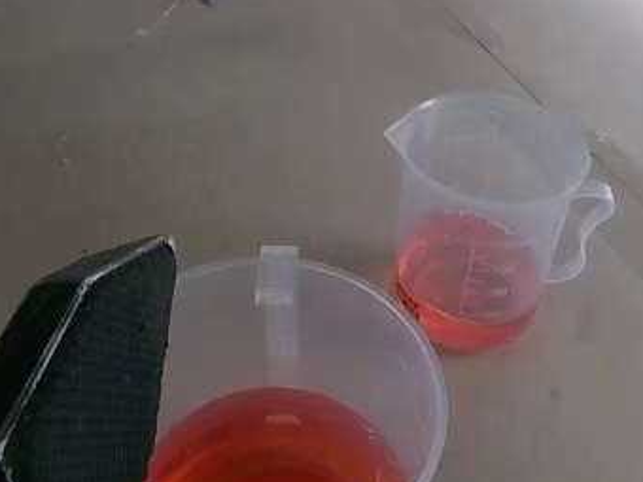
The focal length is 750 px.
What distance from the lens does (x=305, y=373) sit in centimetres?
25.6

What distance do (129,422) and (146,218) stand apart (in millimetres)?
324

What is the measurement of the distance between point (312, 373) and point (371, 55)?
0.330 m

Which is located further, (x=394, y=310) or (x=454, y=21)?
(x=454, y=21)

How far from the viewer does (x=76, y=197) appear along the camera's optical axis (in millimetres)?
408

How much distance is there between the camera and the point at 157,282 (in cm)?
9.6

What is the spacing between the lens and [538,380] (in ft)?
1.084

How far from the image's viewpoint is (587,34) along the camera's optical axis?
0.564 m

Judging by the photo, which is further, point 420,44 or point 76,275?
point 420,44

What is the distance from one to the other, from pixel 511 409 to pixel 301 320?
12.0 centimetres

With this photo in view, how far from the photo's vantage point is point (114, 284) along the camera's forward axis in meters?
0.082

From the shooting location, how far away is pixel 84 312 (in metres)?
0.075

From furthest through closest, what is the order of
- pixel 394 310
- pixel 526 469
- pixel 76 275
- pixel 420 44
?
pixel 420 44 → pixel 526 469 → pixel 394 310 → pixel 76 275

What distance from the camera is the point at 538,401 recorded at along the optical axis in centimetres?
32.1

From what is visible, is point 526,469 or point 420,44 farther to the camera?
point 420,44

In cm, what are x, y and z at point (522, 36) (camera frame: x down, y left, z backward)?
(-15.7, -15.4, -55.8)

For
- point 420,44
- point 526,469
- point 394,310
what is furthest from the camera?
point 420,44

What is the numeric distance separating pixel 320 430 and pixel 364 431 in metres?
0.014

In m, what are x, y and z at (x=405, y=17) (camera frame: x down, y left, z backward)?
(-0.176, -0.066, -0.576)

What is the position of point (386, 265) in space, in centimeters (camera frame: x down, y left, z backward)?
(1.2, -3.3, -38.1)

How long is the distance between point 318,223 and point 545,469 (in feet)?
0.559

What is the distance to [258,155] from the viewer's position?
44.0cm

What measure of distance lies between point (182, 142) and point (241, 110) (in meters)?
0.049
